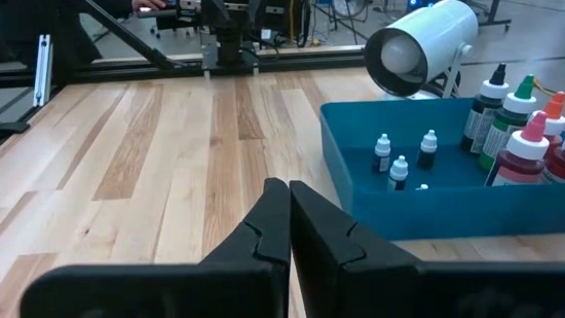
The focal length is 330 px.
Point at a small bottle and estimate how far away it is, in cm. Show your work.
Location: (429, 142)
Opposite edges: (424, 168), (432, 129)
Size in the image = √((432 - 424)² + (168 - 129)²) = 40 px
Actual size ≈ 4.9 cm
Depth = focal length · actual size / size in the image = 330 · 4.9 / 40 = 40.4 cm
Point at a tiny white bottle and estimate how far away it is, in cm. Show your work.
Location: (381, 151)
Opposite edges: (380, 172), (383, 133)
Size in the image = √((383 - 380)² + (172 - 133)²) = 39 px
Actual size ≈ 4.9 cm
Depth = focal length · actual size / size in the image = 330 · 4.9 / 39 = 41.5 cm
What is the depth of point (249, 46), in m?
0.777
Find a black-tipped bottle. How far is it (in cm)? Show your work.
Location: (488, 100)
Opposite edges: (465, 150), (505, 65)
Size in the image = √((505 - 465)² + (150 - 65)²) = 94 px
Actual size ≈ 11.6 cm
Depth = focal length · actual size / size in the image = 330 · 11.6 / 94 = 40.7 cm
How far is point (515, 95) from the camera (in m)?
0.368
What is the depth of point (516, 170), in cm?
29.5
